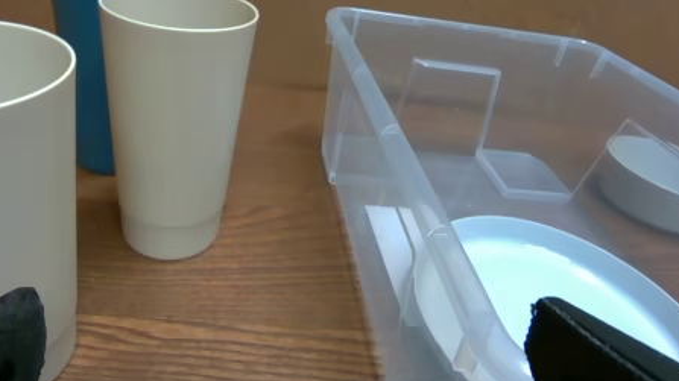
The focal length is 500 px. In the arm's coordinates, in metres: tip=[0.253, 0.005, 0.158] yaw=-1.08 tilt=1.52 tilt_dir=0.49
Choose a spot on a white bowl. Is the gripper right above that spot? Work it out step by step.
White bowl: at (669, 185)
Where the gripper would land: below the image
Gap right in the image ≈ 0.320 m
Gap up in the image ≈ 0.257 m
Image right, in the arm's axes = (cos(yaw), sin(yaw)) = (cos(-1.08), sin(-1.08)) = (0.471, -0.882)
Image up, in the arm's axes = (-sin(yaw), cos(yaw)) = (0.882, 0.471)
Move = gap right × image right + gap up × image up = 0.320 × (0.471, -0.882) + 0.257 × (0.882, 0.471) = (0.377, -0.161) m
New position = tip + move = (0.253, 0.005) + (0.377, -0.161) = (0.630, -0.156) m
Distance to move = √(0.377² + (-0.161)²) = 0.410 m
Lined up (within 0.02 m)? 0.410 ≥ 0.02, so no
